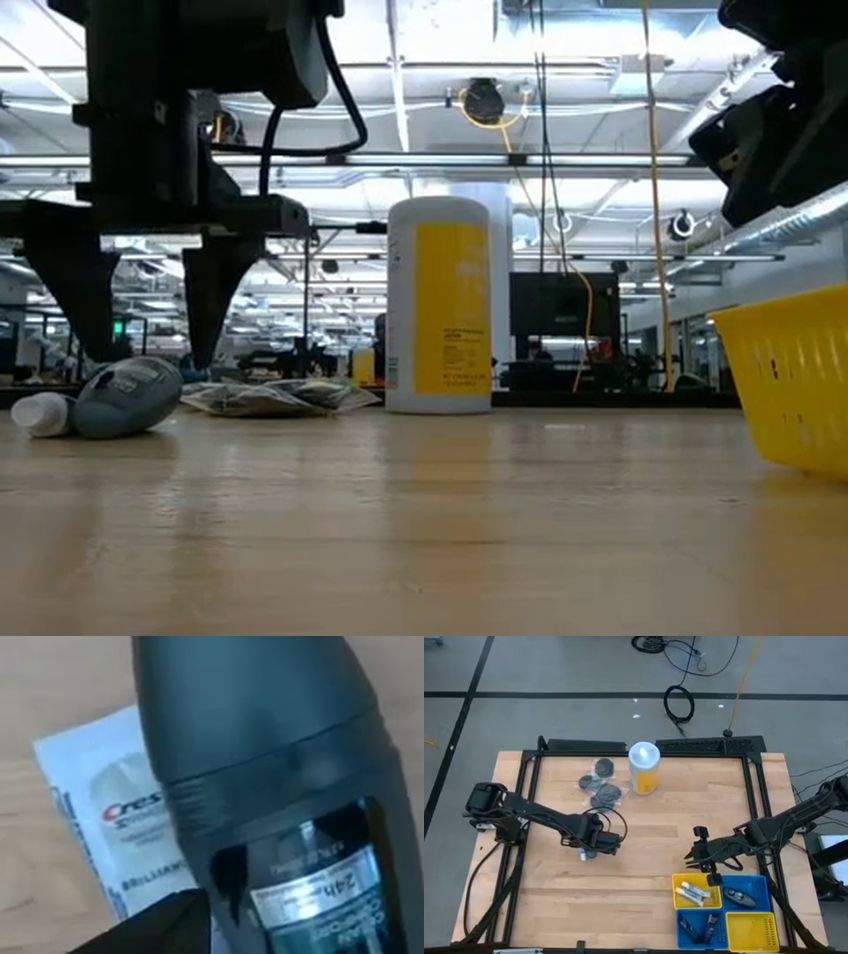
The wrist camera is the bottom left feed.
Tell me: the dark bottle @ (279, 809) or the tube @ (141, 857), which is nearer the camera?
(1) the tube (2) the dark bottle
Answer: (2) the dark bottle
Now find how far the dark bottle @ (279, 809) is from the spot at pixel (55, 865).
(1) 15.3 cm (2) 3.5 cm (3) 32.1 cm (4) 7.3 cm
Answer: (4) 7.3 cm
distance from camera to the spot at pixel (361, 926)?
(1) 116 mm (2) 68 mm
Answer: (1) 116 mm
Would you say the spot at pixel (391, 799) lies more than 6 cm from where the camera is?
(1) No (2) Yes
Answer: (2) Yes
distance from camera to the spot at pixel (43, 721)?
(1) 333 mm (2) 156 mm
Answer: (2) 156 mm
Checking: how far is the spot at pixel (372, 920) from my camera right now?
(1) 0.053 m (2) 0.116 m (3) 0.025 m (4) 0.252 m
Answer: (2) 0.116 m
